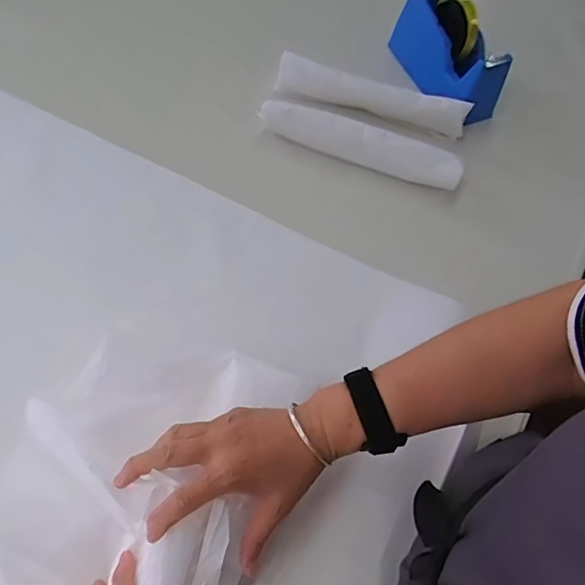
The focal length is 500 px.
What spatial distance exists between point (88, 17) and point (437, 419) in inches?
52.26

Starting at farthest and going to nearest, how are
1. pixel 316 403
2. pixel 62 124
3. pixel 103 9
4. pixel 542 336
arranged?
pixel 103 9
pixel 62 124
pixel 316 403
pixel 542 336

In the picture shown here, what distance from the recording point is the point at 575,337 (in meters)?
0.349

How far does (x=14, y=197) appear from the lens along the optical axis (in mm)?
649

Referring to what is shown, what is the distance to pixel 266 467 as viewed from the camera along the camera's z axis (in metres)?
0.377

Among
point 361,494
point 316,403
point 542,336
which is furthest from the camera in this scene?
point 361,494

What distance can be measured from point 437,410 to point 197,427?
0.193 m

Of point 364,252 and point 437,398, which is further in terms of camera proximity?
point 364,252

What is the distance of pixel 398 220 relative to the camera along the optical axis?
739mm

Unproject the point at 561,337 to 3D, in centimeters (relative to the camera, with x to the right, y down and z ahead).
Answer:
(18.8, 3.3, 35.9)

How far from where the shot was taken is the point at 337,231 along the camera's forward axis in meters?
0.757

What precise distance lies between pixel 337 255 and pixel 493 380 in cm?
28.8

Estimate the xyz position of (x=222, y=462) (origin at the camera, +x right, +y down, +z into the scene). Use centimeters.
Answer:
(-5.3, 13.1, 37.3)

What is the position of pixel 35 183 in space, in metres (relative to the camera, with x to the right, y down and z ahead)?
(-0.342, -0.143, 0.656)

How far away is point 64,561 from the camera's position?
1.380ft

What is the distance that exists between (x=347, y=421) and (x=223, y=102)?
516 mm

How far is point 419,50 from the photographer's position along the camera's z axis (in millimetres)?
811

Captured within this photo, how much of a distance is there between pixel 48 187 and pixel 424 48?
0.599 m

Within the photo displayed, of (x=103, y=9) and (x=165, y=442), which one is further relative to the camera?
(x=103, y=9)

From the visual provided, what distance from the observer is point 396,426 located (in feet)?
1.286

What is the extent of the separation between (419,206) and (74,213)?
1.556ft

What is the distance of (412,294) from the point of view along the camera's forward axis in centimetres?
61.6

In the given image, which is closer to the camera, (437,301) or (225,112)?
(437,301)
